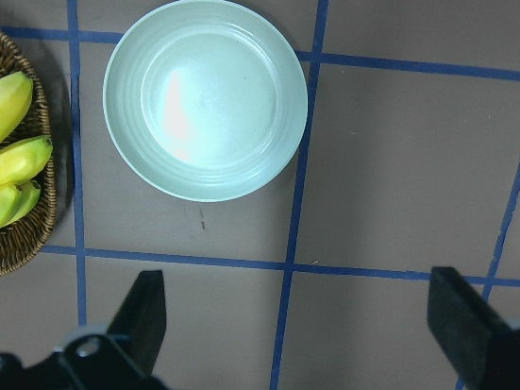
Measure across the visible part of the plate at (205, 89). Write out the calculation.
Physical size ≈ 19.6 cm
Edges: (103, 99), (306, 99)
Apparent size = 306 − 103 = 203 px
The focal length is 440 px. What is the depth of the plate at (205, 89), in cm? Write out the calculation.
Depth = focal length × physical size / apparent size = 440 × 19.6 / 203 = 42.5 cm
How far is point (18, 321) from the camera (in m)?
0.532
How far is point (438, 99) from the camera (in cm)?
45.5
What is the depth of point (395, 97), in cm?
45.4
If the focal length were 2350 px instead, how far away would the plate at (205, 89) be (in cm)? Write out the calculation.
Depth = focal length × physical size / apparent size = 2350 × 19.6 / 203 = 226.9 cm
